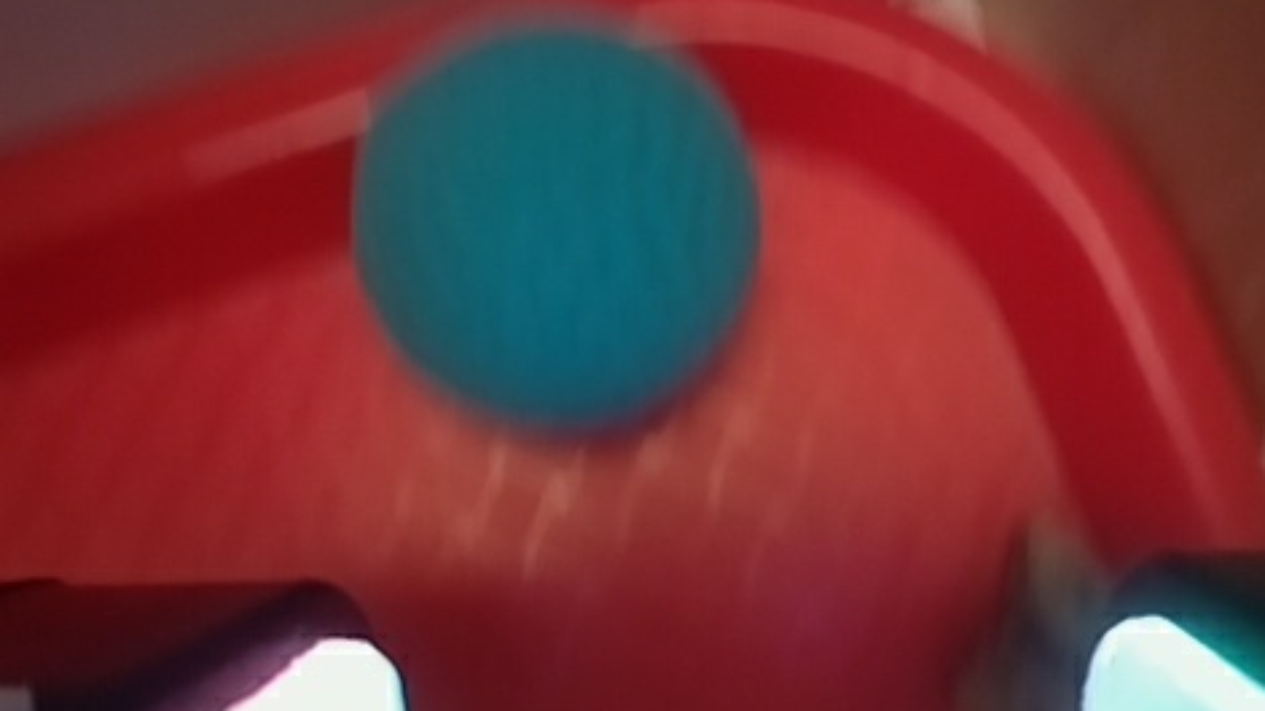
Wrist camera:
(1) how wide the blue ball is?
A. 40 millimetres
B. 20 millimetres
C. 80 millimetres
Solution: A. 40 millimetres
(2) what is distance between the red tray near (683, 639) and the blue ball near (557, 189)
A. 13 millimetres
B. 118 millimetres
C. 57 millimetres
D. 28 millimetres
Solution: C. 57 millimetres
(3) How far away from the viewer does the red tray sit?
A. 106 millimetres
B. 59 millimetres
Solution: A. 106 millimetres
